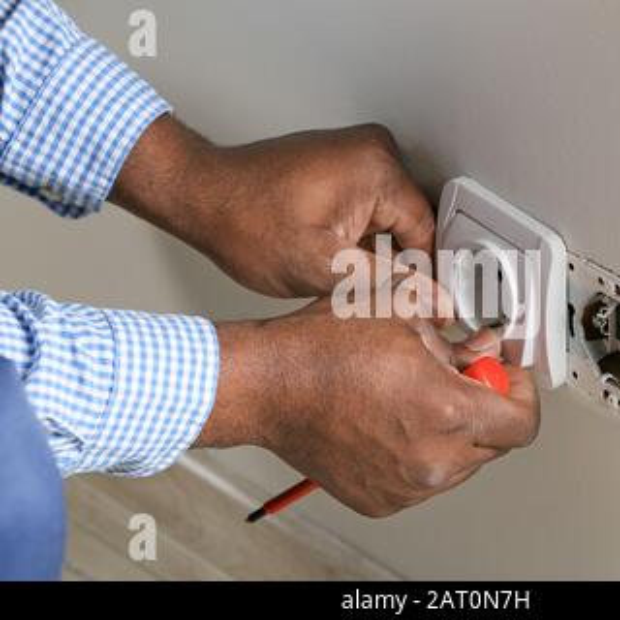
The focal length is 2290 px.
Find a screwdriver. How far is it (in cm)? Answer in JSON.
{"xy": [307, 487], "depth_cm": 115.5}
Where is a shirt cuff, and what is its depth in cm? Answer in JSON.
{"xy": [154, 392], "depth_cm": 104.3}
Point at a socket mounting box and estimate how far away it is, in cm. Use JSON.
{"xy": [617, 347], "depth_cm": 109.3}
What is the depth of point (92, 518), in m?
1.615
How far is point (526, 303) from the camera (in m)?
1.110
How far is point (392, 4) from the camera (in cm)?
109.2
